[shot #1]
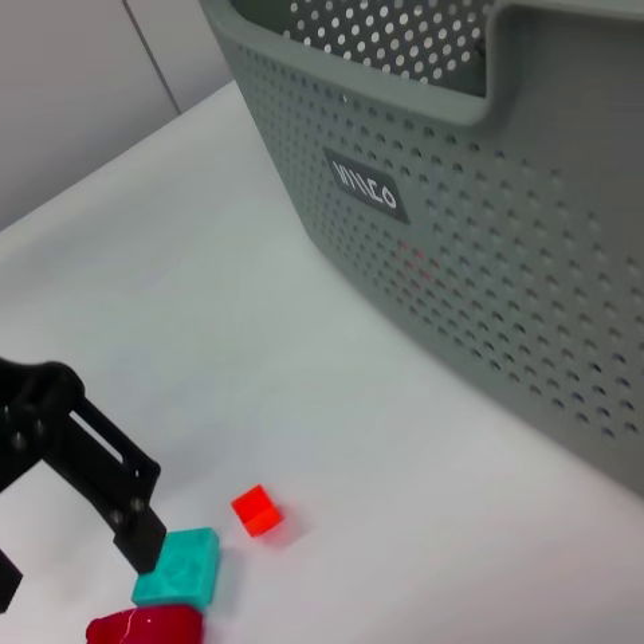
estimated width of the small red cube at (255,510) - 16 mm
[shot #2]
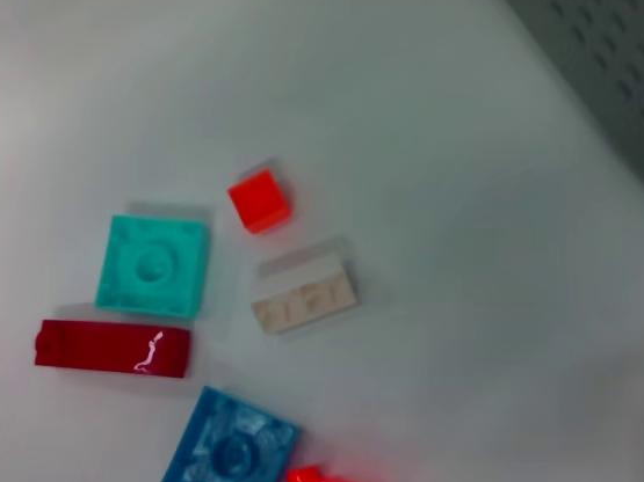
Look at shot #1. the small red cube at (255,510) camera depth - 336 mm
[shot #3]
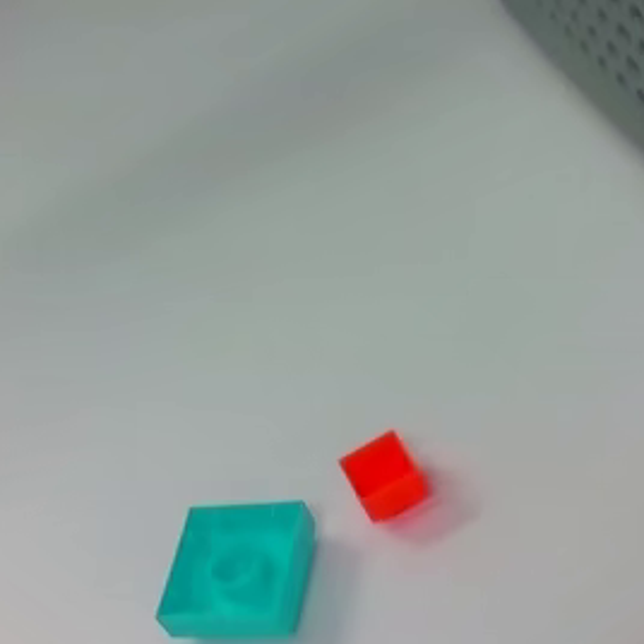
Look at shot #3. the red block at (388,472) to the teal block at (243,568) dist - 40 mm
